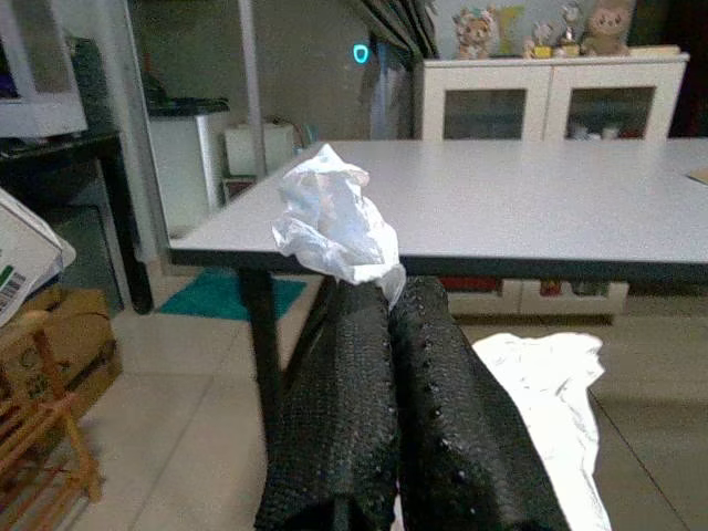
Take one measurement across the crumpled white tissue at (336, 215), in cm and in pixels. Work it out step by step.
Physical span ~ 2.7 cm
Endpoints: (279, 187), (397, 246)
Span in pixels = sqrt((397 - 279)**2 + (246 - 187)**2) = 132 px
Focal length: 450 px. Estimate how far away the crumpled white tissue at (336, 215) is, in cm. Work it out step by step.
Distance = focal length * physical span / span in pixels = 450 * 2.7 / 132 = 9.2 cm
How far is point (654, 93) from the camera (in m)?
1.24
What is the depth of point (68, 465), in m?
0.99
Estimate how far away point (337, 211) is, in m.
0.09
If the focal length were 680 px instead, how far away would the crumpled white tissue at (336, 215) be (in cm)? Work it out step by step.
Distance = focal length * physical span / span in pixels = 680 * 2.7 / 132 = 13.9 cm
